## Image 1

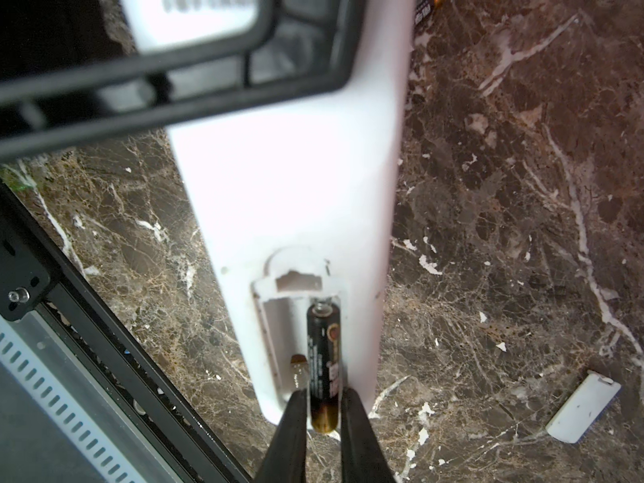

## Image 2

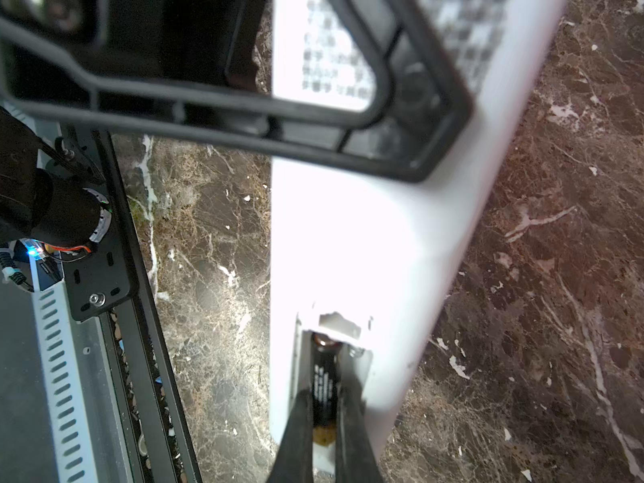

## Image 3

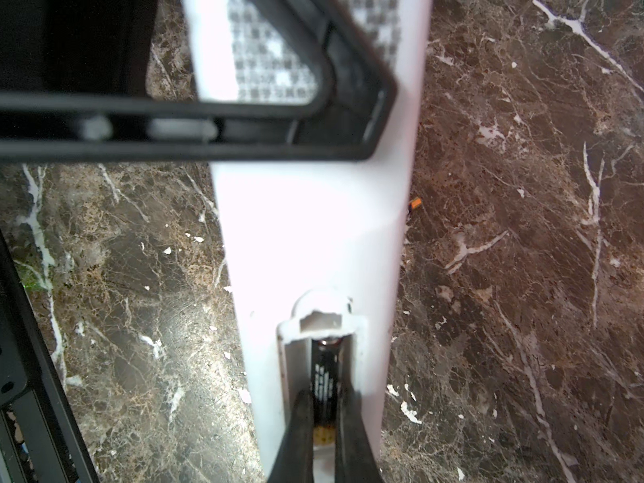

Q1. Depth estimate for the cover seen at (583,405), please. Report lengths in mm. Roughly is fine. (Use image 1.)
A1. 209

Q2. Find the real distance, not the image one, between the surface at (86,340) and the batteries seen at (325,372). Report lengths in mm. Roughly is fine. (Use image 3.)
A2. 275

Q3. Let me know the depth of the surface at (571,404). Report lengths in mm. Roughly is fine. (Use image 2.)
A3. 218

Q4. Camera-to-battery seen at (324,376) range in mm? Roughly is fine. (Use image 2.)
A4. 82

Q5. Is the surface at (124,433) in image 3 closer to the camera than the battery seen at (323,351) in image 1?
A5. No

